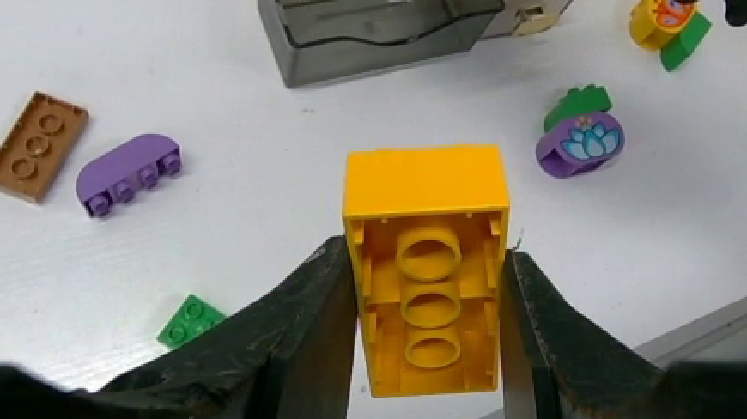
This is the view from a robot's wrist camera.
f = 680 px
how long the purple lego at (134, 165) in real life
Around 6.3cm, longest side.

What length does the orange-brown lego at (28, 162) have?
close to 6.4cm

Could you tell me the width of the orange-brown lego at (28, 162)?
Looks like 3.6cm.

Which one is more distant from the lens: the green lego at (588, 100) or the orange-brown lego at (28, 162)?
the green lego

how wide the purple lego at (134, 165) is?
It's about 2.9cm across.

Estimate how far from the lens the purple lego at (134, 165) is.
About 39.7cm from the camera.

